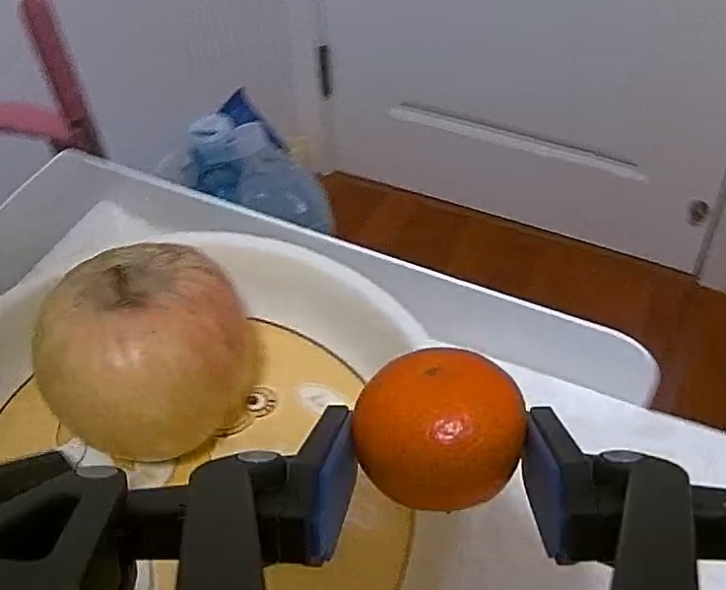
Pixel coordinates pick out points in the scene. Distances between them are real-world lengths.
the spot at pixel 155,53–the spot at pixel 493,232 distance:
28.1 inches
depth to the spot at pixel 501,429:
5.0 inches
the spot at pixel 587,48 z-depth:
41.7 inches
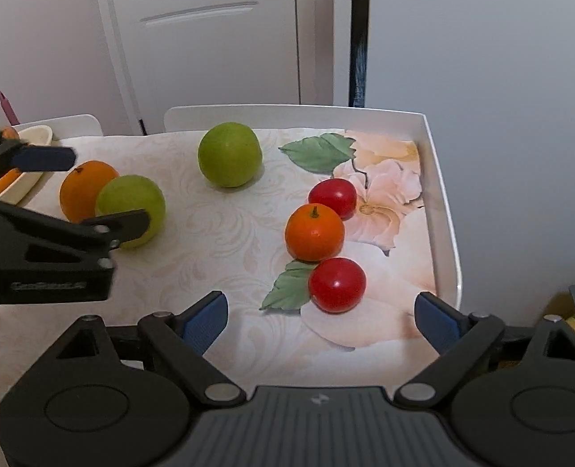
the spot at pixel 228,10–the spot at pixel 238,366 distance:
46.1 inches
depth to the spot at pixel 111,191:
8.5 inches
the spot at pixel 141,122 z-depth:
54.8 inches
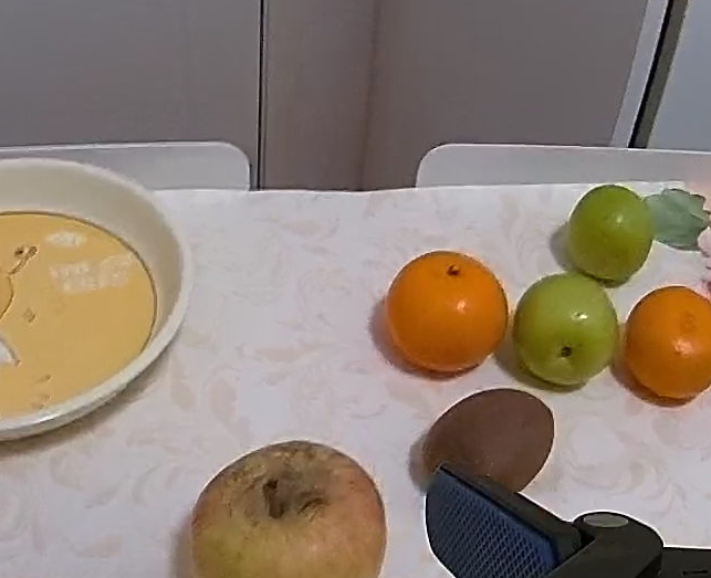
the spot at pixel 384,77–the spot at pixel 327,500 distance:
44.9 inches
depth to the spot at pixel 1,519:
12.4 inches
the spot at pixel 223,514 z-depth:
10.9 inches
